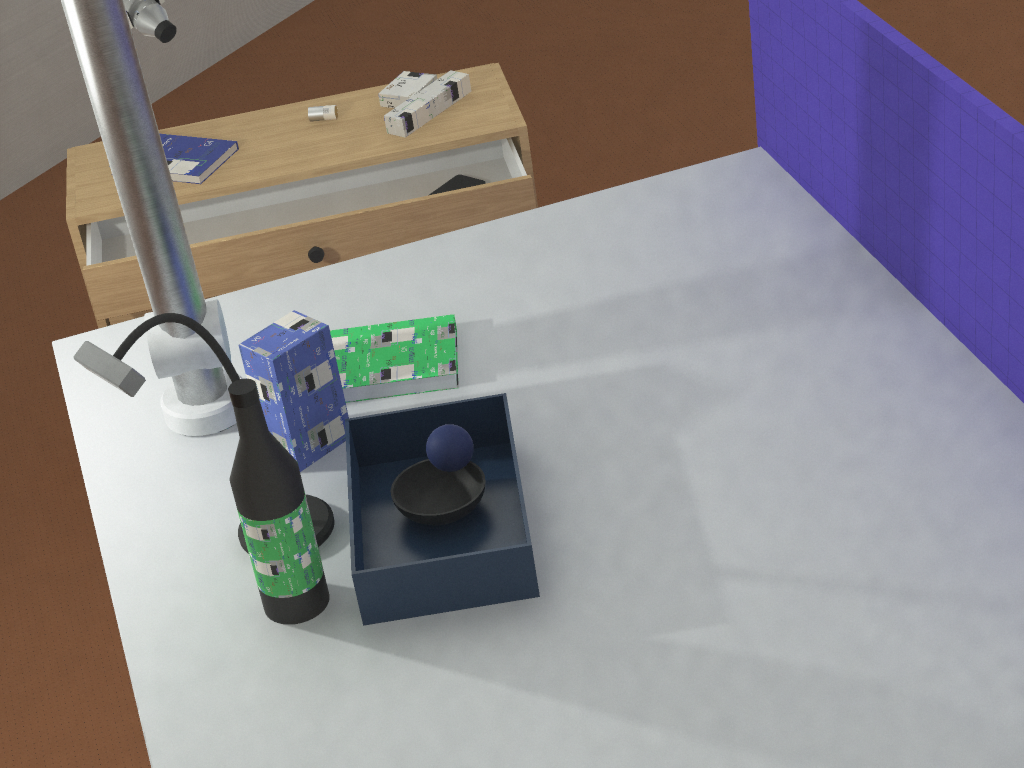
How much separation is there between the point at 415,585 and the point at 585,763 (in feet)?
1.008

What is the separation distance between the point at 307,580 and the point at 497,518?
254 millimetres

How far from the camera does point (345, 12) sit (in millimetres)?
5450

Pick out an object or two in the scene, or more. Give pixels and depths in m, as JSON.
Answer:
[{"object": "box", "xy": [298, 385], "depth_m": 2.337}, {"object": "book", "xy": [397, 358], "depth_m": 2.531}]

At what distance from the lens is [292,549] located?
6.873ft

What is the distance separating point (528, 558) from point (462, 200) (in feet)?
4.053

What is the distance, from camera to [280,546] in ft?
6.848

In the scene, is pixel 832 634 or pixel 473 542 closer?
pixel 832 634

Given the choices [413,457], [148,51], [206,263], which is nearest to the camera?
[413,457]

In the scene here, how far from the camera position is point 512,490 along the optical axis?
90.43 inches

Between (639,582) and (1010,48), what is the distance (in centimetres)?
300.0

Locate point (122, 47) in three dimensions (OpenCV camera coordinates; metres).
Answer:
(-0.441, -0.381, 2.161)

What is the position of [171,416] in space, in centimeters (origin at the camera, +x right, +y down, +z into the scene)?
(-44.1, 4.2, 247.6)

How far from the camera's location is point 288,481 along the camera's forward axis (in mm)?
2056

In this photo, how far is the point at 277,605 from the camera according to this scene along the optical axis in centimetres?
213.8

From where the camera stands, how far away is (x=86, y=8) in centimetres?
211.5

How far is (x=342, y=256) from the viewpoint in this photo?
3.242 m

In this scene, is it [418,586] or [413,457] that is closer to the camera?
[418,586]
